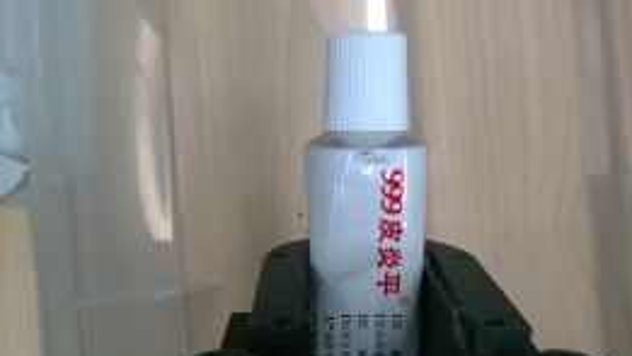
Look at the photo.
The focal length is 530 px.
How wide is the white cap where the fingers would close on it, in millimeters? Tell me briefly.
The white cap: about 13 mm.

